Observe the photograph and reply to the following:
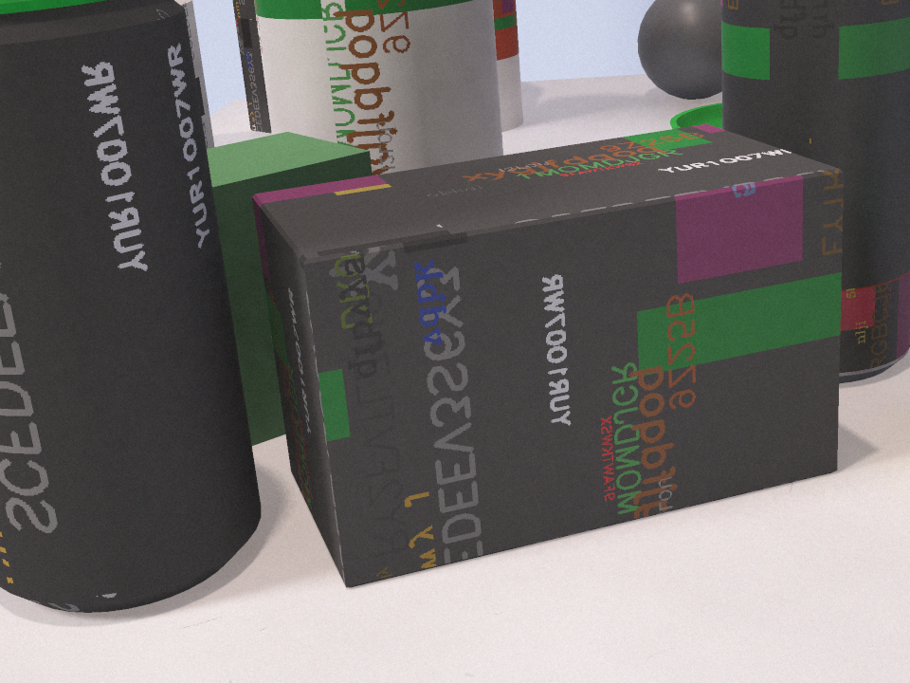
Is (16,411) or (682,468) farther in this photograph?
(682,468)

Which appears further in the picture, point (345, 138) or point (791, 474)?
point (345, 138)

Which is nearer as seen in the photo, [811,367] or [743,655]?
[743,655]

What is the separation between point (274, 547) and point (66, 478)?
0.189 feet

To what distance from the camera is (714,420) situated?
302mm

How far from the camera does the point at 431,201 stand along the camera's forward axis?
295mm

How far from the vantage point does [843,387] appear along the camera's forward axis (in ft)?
1.200

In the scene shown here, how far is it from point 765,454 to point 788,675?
75 millimetres

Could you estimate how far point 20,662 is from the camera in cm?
27.1

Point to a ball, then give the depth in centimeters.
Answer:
(682, 46), 73.5 centimeters

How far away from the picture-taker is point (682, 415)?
0.981 ft

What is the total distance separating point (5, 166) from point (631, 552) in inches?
6.11

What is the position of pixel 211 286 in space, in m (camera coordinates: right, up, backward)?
(-0.052, 0.012, -0.279)

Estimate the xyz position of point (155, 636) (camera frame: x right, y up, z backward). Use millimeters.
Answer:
(-63, -63, -275)

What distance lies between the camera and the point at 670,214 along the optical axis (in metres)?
0.282

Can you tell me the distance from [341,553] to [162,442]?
0.149ft

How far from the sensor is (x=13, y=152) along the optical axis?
0.802 ft

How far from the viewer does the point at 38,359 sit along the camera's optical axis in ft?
0.850
